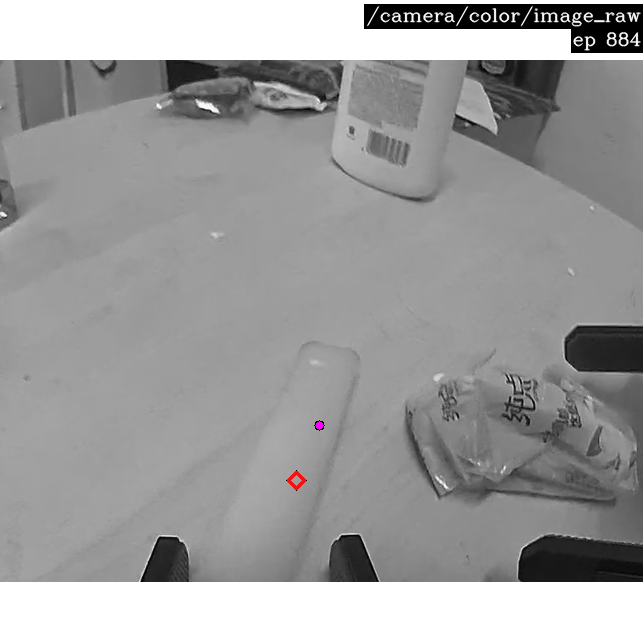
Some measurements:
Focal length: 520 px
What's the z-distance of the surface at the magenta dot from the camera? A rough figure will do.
16 cm

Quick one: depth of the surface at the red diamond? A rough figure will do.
14 cm

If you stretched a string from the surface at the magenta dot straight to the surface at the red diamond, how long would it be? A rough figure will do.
2 cm

